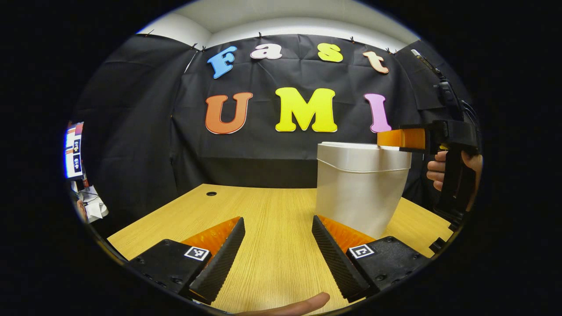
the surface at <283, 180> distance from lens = 713 mm
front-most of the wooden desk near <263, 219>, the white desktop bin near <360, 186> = the white desktop bin
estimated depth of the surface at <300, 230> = 347 mm
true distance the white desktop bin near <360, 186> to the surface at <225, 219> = 388 mm
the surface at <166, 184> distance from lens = 652 mm
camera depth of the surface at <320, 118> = 690 mm
